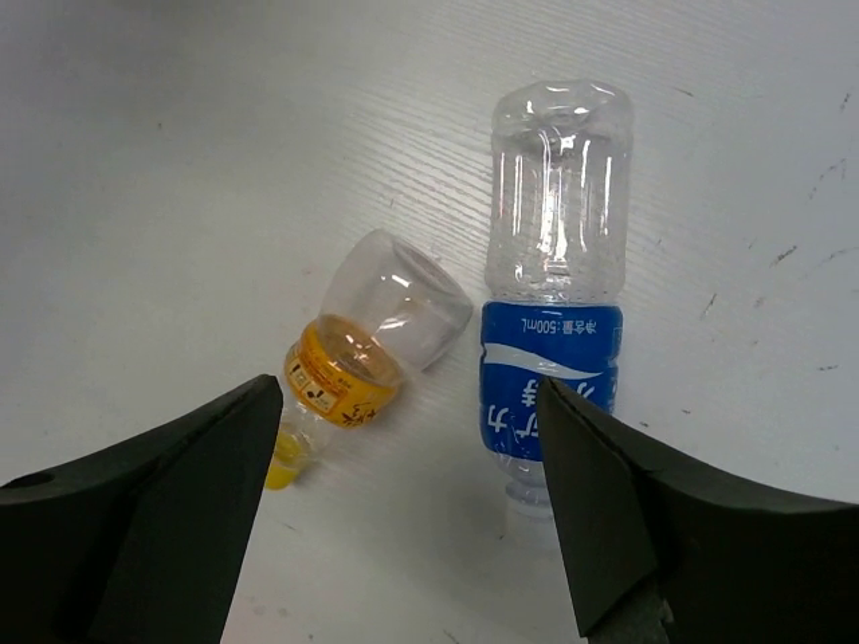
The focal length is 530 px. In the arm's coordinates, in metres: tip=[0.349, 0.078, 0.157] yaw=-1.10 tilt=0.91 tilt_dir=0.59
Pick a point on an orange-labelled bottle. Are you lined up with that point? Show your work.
Orange-labelled bottle: at (356, 364)
Where the gripper would land if lowered straight down: (458, 364)
Gap right in the image ≈ -0.042 m
Gap up in the image ≈ 0.001 m
Image right, in the arm's axes = (cos(yaw), sin(yaw)) = (cos(-1.10), sin(-1.10)) = (0.454, -0.891)
Image up, in the arm's axes = (-sin(yaw), cos(yaw)) = (0.891, 0.454)
Move = gap right × image right + gap up × image up = -0.042 × (0.454, -0.891) + 0.001 × (0.891, 0.454) = (-0.018, 0.038) m
Goal = tip + move = (0.349, 0.078) + (-0.018, 0.038) = (0.331, 0.116) m
Distance to move = √((-0.018)² + 0.038²) = 0.042 m
Lined up (within 0.02 m)? 0.042 ≥ 0.02, so no
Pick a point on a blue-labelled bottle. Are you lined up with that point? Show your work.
Blue-labelled bottle: at (553, 337)
Where the gripper would land if lowered straight down: (458, 364)
Gap right in the image ≈ 0.047 m
Gap up in the image ≈ 0.014 m
Image right, in the arm's axes = (cos(yaw), sin(yaw)) = (cos(-1.10), sin(-1.10)) = (0.454, -0.891)
Image up, in the arm's axes = (-sin(yaw), cos(yaw)) = (0.891, 0.454)
Move = gap right × image right + gap up × image up = 0.047 × (0.454, -0.891) + 0.014 × (0.891, 0.454) = (0.034, -0.036) m
Goal = tip + move = (0.349, 0.078) + (0.034, -0.036) = (0.383, 0.042) m
Distance to move = √(0.034² + (-0.036)²) = 0.050 m
Lined up (within 0.02 m)? 0.050 ≥ 0.02, so no
